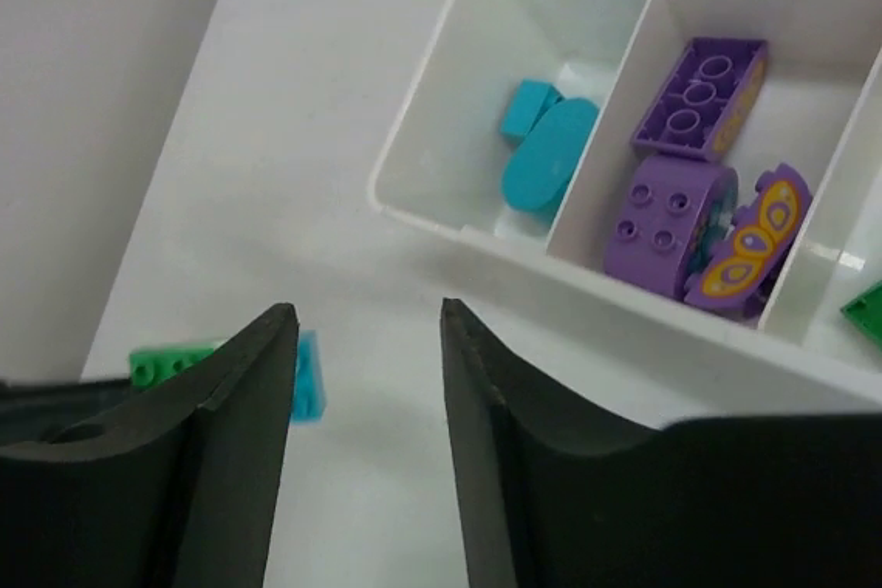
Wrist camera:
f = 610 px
- Answer down or up: on screen, which way is the green lego at pixel (155,365) from the white tray at pixel (591,10)?
- down
- Would a 9 centimetres advance along the gripper axis move the fingertips beyond the level of the white tray at pixel (591,10)? Reply YES or NO.
- NO
- To reach the white tray at pixel (591,10), which way would the green lego at pixel (155,365) need to slide across the image, right or left?
- right
